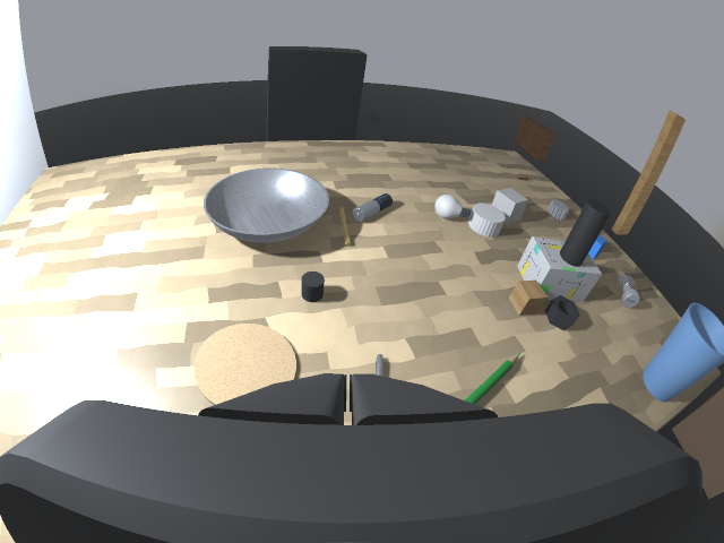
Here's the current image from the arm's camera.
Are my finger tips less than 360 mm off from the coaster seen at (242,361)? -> Yes
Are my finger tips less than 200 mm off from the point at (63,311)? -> No
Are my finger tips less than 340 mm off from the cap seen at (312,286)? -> Yes
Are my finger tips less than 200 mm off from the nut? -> No
